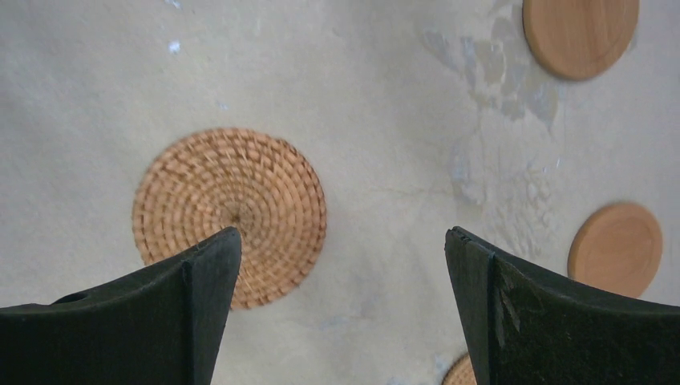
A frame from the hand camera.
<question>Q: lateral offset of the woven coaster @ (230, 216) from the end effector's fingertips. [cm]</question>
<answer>Left 6.6 centimetres.</answer>
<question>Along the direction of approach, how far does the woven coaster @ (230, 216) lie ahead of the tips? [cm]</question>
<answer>About 3.7 centimetres.</answer>
